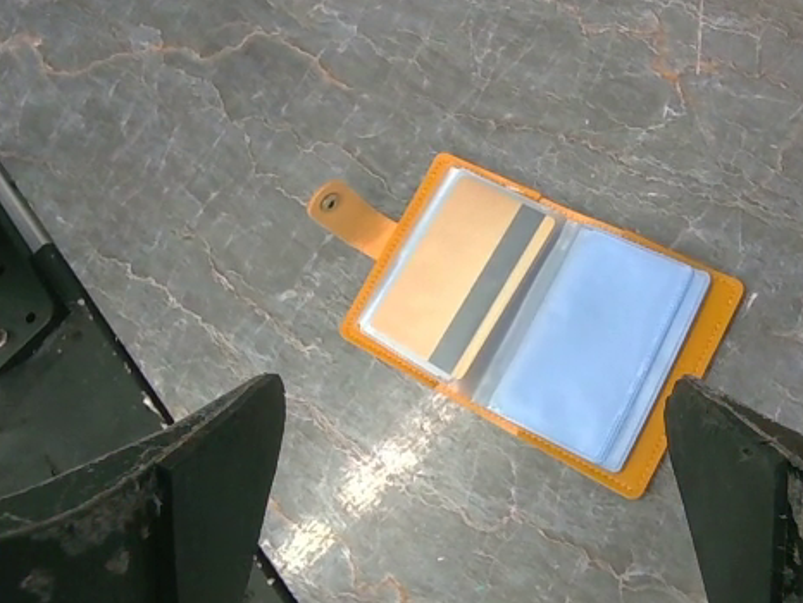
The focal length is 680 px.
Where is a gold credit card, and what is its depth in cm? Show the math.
Location: (481, 240)
Endpoints: (410, 352), (509, 192)
Size in the image = √((509 − 410)² + (352 − 192)²) = 188 px
Physical size ≈ 8.8 cm
Distance = focal length × physical size / size in the image = 680 × 8.8 / 188 = 31.8 cm
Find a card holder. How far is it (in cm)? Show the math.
Location: (540, 314)
Endpoints: (453, 397), (549, 202)
Size in the image = √((549 − 453)² + (397 − 202)²) = 217 px
Physical size ≈ 10.0 cm
Distance = focal length × physical size / size in the image = 680 × 10.0 / 217 = 31.3 cm
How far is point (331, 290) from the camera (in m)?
0.339
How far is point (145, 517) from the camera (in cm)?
8.9
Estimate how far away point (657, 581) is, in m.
0.272
